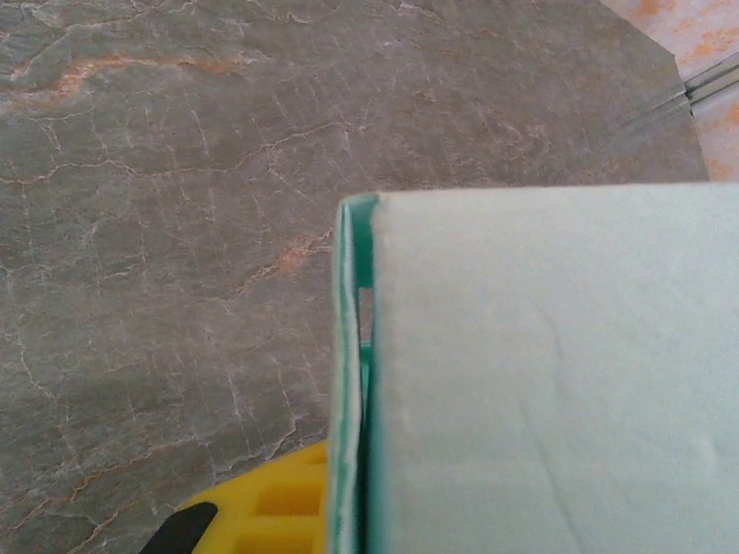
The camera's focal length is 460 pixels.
> What's the z-distance of the broad panel at pixel <543, 369> from the camera? I need it in m.
0.059
> What's the z-distance of the point at <320, 380> from the camera? I need it in m.
0.206
> What's the z-distance of the point at <373, 19> from the camera? I need it in m.
0.288
> What's the z-distance of the point at <490, 281> from the camera? I need it in m.
0.064
> What's the z-distance of the point at <273, 449> from the camera? I need it in m.
0.187
> What's the z-distance of the point at <721, 266> from the camera? I need it in m.
0.066
> How long would a straight line from the broad panel at pixel <543, 369> to the point at <562, 293> be? I need it in m.
0.012
> Measure how far the point at <320, 380> and the point at <273, 449> are from each other. I need it in m.
0.036
